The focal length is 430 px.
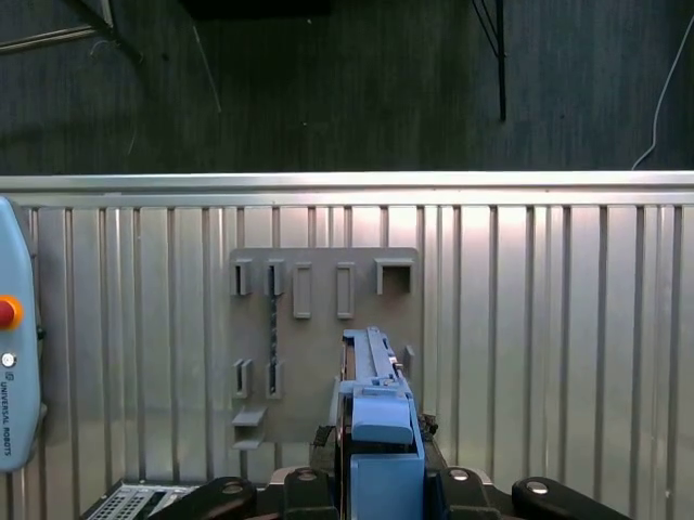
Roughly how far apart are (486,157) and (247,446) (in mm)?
1092

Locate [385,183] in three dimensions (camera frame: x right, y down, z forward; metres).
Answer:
(0.042, -0.088, 0.467)

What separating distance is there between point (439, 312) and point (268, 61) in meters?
1.102

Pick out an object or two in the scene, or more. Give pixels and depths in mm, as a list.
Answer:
- grey fixture plate (325, 347): 467 mm

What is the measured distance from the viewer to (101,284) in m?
0.482

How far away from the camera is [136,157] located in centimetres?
130.5

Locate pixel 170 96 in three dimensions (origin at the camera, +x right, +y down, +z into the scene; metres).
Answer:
(-0.537, -0.512, 1.296)

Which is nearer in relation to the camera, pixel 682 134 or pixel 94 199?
pixel 94 199

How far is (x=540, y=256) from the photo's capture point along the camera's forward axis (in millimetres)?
465

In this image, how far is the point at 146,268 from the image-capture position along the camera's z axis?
47.9 centimetres

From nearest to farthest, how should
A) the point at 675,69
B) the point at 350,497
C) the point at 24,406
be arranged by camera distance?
the point at 350,497 < the point at 24,406 < the point at 675,69

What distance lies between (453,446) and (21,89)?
1.586 m

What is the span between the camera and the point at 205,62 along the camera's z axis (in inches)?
50.75

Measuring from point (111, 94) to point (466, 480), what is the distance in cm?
152.6

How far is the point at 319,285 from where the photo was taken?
46.2 centimetres

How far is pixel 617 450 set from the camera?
1.545 feet

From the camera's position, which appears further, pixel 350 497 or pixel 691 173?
pixel 691 173

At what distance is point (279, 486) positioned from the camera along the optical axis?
108 millimetres
